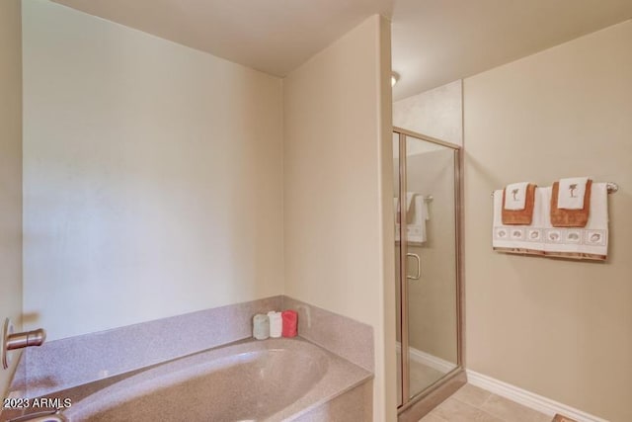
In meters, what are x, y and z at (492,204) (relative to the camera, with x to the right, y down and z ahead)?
(1.38, -0.05, 2.24)

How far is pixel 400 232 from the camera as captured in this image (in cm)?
205

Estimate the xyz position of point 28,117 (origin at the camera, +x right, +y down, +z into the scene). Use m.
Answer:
(-1.33, -0.43, 1.32)

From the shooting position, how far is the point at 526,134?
6.71ft

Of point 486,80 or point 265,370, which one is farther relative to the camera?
point 486,80

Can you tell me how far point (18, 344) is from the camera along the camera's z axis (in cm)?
100

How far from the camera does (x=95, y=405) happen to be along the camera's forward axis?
4.26 feet

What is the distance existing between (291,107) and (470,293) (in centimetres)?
207

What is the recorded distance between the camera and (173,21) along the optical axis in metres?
1.52

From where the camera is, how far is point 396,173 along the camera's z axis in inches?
80.0

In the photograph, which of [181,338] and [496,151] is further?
[496,151]

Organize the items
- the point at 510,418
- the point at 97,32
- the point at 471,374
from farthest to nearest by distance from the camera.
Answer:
the point at 471,374
the point at 510,418
the point at 97,32

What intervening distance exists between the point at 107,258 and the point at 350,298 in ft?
4.37

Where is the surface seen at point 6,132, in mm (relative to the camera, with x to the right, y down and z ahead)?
(-1135, -286, 1049)

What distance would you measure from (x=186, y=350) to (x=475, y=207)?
2348mm

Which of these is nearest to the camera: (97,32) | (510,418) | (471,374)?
(97,32)

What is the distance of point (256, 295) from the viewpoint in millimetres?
2027

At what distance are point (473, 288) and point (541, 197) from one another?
34.2 inches

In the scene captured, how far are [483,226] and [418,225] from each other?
53cm

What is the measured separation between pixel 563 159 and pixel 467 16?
3.72ft

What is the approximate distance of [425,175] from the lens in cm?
231

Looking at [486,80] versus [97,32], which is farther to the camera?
[486,80]

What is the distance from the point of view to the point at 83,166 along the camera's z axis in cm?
145
